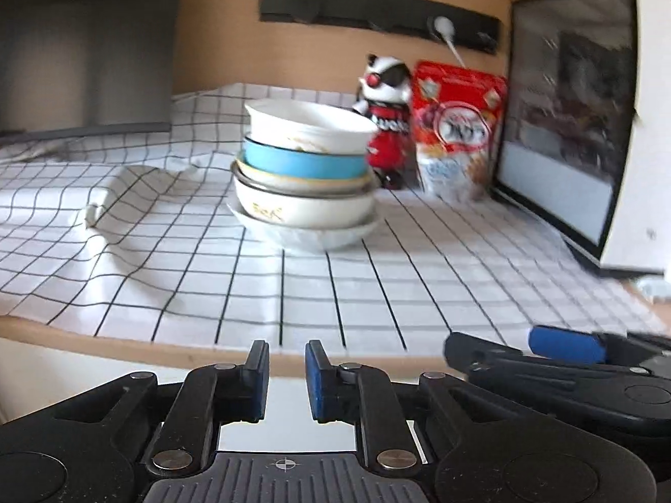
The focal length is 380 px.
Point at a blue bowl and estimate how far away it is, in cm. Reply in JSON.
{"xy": [267, 158], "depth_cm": 37.9}
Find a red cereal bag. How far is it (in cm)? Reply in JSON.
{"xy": [456, 110], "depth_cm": 61.2}
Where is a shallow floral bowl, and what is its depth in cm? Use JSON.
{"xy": [312, 241], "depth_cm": 39.6}
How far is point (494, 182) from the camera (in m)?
0.698
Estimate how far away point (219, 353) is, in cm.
26.5
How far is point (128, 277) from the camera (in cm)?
33.0
